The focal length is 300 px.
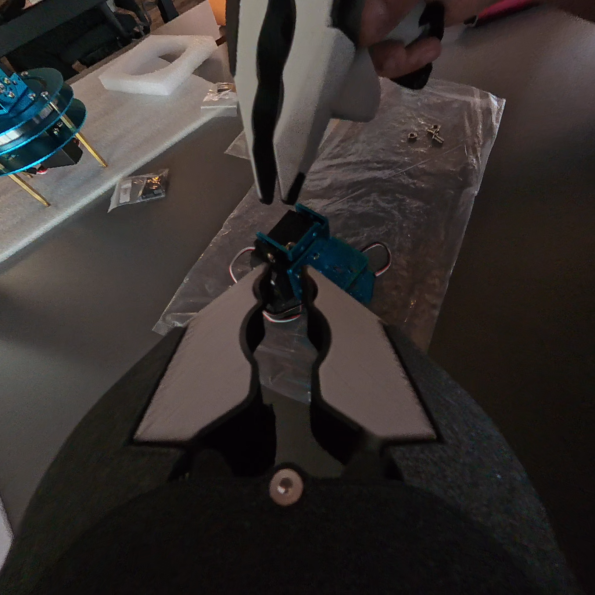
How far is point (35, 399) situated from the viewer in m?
0.202

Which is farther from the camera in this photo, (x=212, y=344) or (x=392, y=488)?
(x=212, y=344)

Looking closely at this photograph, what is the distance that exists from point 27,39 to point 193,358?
1.281 m

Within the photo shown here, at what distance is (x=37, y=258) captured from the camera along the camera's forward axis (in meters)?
0.272

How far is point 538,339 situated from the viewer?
0.166 metres

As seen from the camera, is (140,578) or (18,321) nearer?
(140,578)

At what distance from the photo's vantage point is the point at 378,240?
21.4 centimetres

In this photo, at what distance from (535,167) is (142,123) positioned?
39.3 cm

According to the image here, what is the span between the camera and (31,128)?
0.249 m

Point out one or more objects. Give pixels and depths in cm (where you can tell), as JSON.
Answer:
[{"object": "clear plastic bag", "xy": [396, 187]}, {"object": "grey table", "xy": [90, 294], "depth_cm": 23.9}, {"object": "blue metal bracket", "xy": [294, 248], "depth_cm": 14.4}, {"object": "white foam sheet", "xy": [64, 179], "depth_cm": 31.7}]

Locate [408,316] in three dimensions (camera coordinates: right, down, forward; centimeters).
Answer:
(6.8, 1.2, 18.4)

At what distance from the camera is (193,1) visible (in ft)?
8.478

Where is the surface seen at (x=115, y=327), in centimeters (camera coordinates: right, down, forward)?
(-13.7, 2.3, 21.9)

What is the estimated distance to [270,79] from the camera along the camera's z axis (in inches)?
5.42

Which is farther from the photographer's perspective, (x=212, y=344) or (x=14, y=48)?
(x=14, y=48)

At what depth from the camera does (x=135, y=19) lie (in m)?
1.024

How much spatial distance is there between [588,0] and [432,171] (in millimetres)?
112

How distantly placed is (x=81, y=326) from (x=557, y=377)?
0.310 meters
